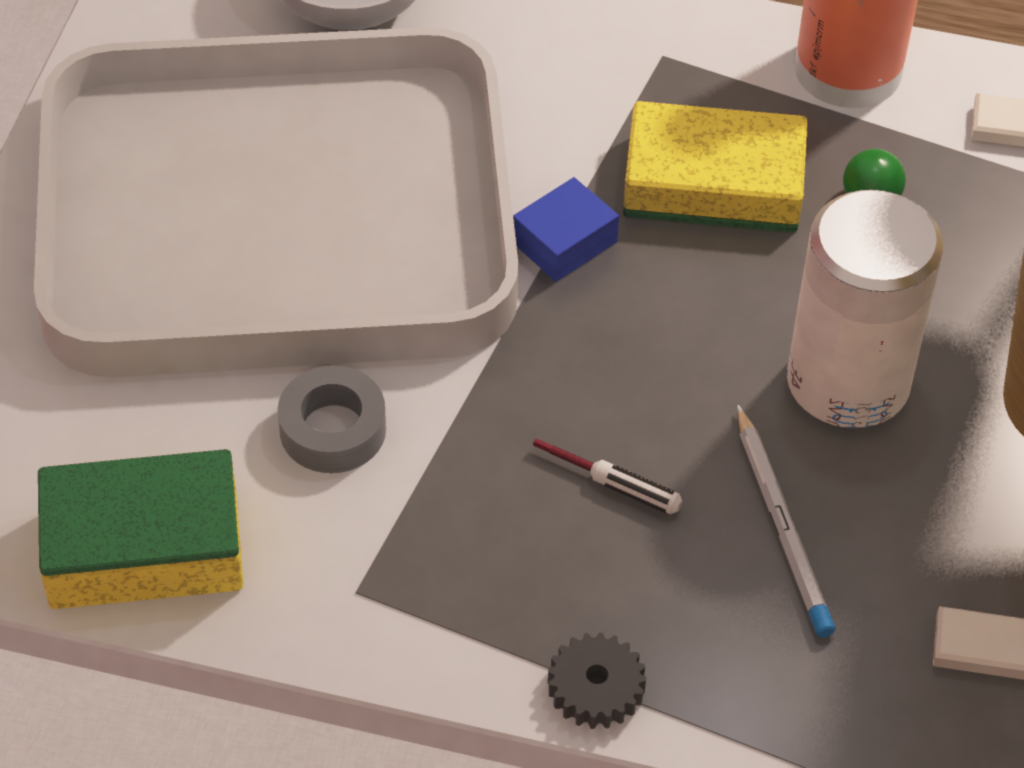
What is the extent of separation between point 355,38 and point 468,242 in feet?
0.493

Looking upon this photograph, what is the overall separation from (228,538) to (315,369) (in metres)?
0.126

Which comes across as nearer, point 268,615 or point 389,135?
point 268,615

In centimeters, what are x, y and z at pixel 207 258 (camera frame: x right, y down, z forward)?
(-16.8, -6.9, 136.3)

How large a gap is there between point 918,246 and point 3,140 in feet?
4.865

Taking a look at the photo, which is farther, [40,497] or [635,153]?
[635,153]

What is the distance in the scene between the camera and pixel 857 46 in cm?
140.4

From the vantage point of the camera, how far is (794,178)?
1.368m

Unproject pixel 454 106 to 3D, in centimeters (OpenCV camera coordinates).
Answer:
(-3.3, -16.2, 143.5)

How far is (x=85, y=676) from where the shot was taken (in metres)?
2.126

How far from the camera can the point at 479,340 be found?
1.324m

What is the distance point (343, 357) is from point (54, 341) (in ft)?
0.503

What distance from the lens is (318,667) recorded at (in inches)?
47.66

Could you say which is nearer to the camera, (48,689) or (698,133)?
(698,133)

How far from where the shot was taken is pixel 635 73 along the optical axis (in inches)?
57.45

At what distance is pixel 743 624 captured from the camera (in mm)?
1227

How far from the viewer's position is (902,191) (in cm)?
137.9

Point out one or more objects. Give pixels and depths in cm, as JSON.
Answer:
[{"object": "gear", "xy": [590, 695], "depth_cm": 118.8}]
